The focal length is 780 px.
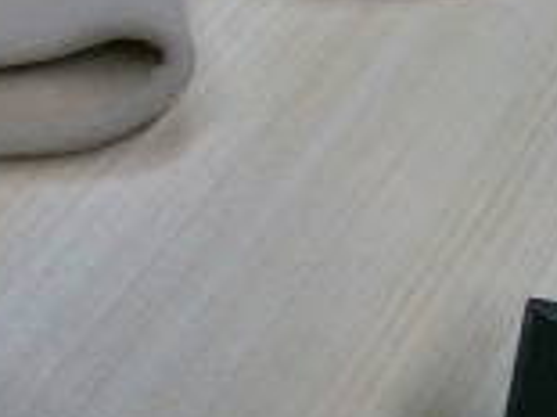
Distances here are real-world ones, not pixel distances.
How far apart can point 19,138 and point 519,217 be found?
0.08 meters

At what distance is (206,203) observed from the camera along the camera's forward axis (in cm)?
12.5

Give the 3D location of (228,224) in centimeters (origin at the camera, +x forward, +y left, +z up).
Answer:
(12.3, 0.8, -0.3)

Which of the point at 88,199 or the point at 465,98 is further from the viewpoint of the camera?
the point at 465,98

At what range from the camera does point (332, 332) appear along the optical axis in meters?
0.12

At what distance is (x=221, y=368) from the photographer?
110 mm

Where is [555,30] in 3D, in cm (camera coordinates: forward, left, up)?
(15.8, -4.9, 3.2)

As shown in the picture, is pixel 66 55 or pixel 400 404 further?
pixel 66 55

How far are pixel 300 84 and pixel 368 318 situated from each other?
0.149 feet

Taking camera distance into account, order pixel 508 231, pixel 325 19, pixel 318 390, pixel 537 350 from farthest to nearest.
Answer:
pixel 325 19 > pixel 508 231 > pixel 318 390 > pixel 537 350

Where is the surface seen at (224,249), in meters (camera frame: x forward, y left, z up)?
(0.121, 0.009, -0.006)

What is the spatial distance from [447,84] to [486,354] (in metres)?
0.05

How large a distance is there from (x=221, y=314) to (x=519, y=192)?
0.05 metres

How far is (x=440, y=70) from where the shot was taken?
148mm

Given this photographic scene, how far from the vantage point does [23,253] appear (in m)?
0.12

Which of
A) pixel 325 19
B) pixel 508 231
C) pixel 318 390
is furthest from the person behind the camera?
pixel 325 19

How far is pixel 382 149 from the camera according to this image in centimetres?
13.6

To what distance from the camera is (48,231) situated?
0.12 meters

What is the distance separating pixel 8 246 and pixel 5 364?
0.065ft

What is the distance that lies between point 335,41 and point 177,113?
3.3 cm

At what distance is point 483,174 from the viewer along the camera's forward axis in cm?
13.6

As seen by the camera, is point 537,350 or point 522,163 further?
point 522,163

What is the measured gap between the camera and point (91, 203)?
12.1 centimetres
